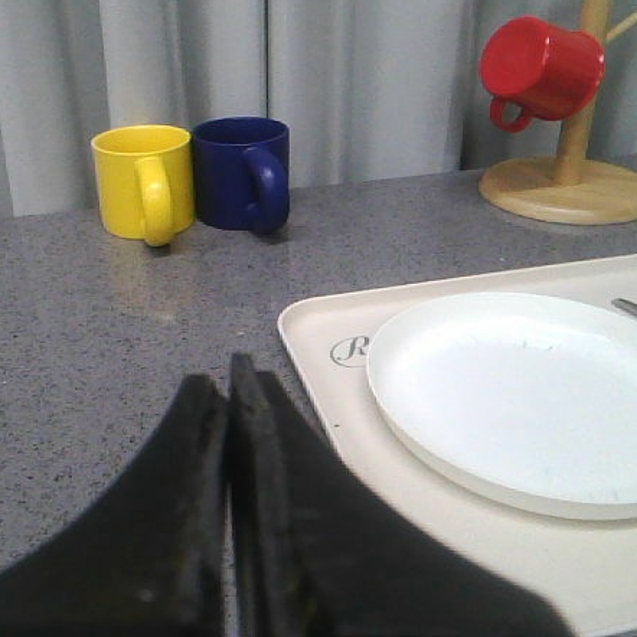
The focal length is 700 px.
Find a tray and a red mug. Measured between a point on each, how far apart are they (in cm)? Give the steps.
Tray: pixel (614, 575), depth ~ 29.8 cm
Red mug: pixel (539, 67), depth ~ 55.1 cm
Gap in the image plane ~ 29.2 cm
Depth gap = 55.1 - 29.8 = 25.3 cm
Total distance = sqrt(gap in the image plane**2 + depth gap**2) = sqrt(29.2**2 + 25.3**2) = 38.6 cm
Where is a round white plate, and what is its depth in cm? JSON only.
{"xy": [544, 402], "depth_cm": 39.7}
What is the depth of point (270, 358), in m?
0.455
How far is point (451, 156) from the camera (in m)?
0.737
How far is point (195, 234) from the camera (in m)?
0.635
